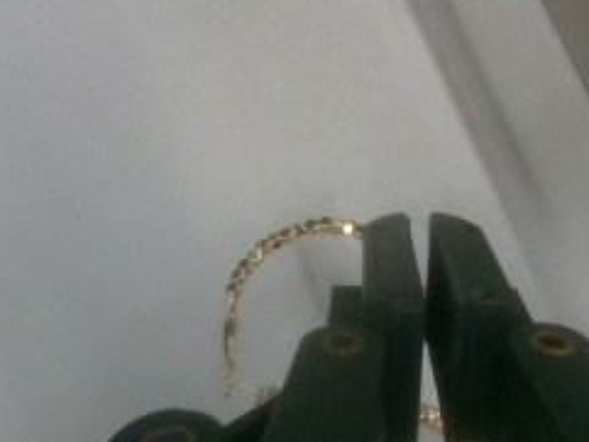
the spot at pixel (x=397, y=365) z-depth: 7.4 cm.
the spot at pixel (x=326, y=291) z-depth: 14.7 cm.
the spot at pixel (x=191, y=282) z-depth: 15.0 cm.
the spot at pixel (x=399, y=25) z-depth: 15.7 cm.
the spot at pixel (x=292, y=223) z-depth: 15.0 cm.
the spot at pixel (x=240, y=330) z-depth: 14.7 cm.
